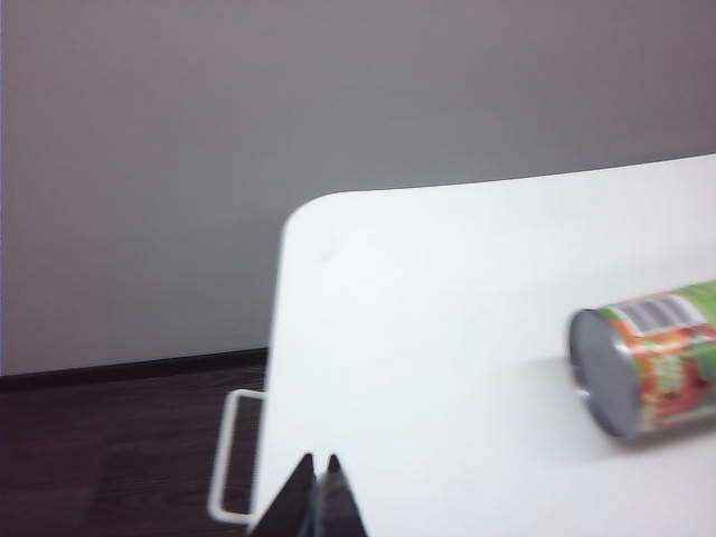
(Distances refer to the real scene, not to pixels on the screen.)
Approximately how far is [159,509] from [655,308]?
103.4 centimetres

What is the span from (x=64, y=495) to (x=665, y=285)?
3.839ft

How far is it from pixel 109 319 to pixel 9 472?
41.7cm

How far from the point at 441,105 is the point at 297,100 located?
0.681 ft

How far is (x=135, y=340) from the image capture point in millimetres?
1096

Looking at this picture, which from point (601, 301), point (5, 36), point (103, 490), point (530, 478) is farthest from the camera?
point (103, 490)

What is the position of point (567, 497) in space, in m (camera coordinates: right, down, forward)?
(0.095, 0.108, 0.242)

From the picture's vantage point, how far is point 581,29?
0.671 m

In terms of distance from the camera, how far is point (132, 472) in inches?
41.78

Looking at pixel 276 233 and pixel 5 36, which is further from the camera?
pixel 276 233

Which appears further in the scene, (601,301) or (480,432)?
(601,301)

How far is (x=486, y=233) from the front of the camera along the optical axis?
0.391m

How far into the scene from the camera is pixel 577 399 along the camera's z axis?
279mm

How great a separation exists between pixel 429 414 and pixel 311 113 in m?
0.560

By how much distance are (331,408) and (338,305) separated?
8.1 cm

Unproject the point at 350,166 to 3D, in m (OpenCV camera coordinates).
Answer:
(-0.027, -0.165, 0.805)

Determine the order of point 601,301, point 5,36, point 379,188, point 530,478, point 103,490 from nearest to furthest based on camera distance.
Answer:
1. point 530,478
2. point 601,301
3. point 5,36
4. point 379,188
5. point 103,490

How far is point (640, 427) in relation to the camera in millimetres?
240

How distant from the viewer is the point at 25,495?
1051mm

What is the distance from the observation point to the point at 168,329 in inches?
42.34

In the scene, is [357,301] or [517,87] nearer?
[357,301]

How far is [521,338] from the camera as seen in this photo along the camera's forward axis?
0.315 meters

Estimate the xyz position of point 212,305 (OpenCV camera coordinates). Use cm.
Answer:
(-31.5, 7.3, 102.9)
